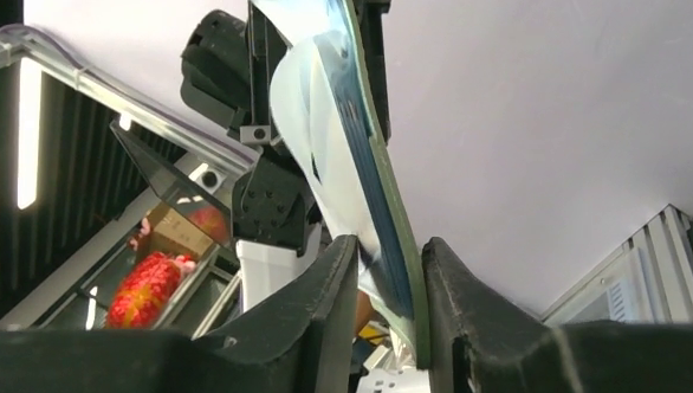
Check whether the point at (x=33, y=266) lies at a greater depth than the point at (x=513, y=281).
=> Yes.
how far away is the point at (x=201, y=251) from the point at (x=654, y=26)
=> About 405.9cm.
So how far away from us is the point at (x=108, y=75) in this picture?
=> About 80.4cm.
What's nearer the camera in this picture, the point at (x=654, y=26) or the point at (x=556, y=257)?
=> The point at (x=654, y=26).
How much distance separates the camera from the point at (x=65, y=185)?
=> About 366.0cm.
